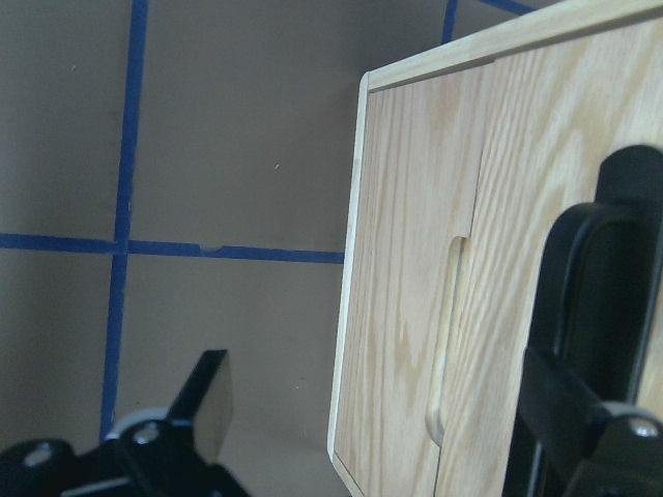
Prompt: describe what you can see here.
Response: a light wooden box or panel sits on a grey surface marked with crossing lines of blue tape. there's a black object against the wood on the right, and dark gripper parts show along the bottom edge.

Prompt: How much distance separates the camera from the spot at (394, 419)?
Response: 325mm

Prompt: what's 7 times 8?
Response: it's 56

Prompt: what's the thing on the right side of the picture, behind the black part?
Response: it's a light wooden box or panel with visible grain and a rounded slot in it.

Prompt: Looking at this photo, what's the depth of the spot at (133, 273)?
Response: 350mm

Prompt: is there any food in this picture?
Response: no, there's no food in view.

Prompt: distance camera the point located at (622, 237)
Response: 158mm

